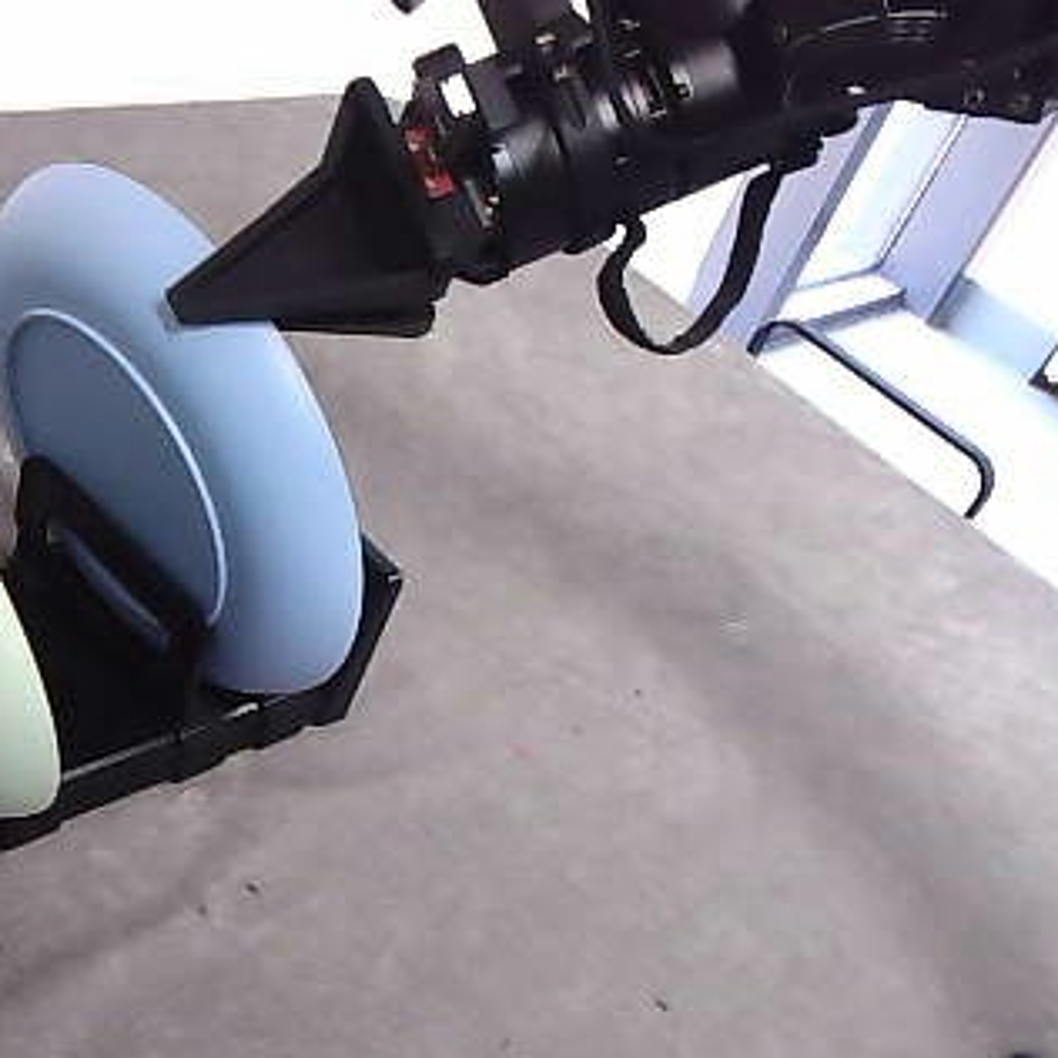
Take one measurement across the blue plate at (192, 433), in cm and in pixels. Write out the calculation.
Actual size ~ 18.3 cm
Edge pixels: (5, 204), (347, 655)
Size in pixels = sqrt((347 - 5)**2 + (655 - 204)**2) = 566 px
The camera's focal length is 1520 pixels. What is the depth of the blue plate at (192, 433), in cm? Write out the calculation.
Depth = focal length * actual size / size in pixels = 1520 * 18.3 / 566 = 49.1 cm
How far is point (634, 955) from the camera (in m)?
0.61
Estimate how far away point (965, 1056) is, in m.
0.64
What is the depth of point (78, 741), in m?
0.57
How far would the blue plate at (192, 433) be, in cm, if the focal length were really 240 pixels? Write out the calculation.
Depth = focal length * actual size / size in pixels = 240 * 18.3 / 566 = 7.8 cm
